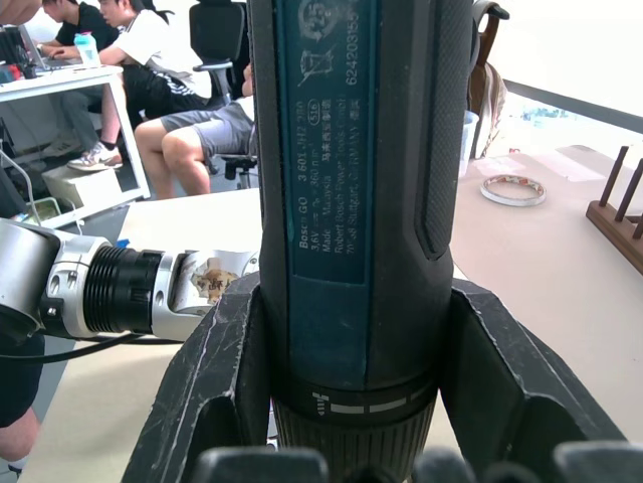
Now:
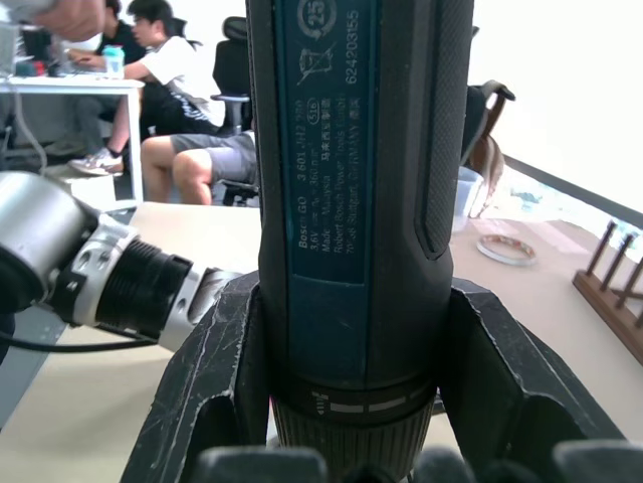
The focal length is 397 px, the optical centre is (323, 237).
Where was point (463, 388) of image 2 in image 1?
on the gripper
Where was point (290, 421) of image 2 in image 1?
on the gripper
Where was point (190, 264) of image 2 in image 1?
moved
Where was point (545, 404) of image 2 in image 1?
on the gripper
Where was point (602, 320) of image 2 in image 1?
[619, 253]
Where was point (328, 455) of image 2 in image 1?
on the gripper
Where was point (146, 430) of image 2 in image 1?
on the gripper
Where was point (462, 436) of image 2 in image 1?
on the gripper
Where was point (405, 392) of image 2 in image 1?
on the gripper
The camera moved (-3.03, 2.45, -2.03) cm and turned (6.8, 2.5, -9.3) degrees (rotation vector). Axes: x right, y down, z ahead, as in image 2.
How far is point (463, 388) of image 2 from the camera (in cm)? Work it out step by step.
Match in image 1: it moves with the camera, so can't triangulate
Depth ~ 7.4 cm
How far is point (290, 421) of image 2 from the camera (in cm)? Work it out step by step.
Match in image 1: it moves with the camera, so can't triangulate
Depth ~ 8.4 cm
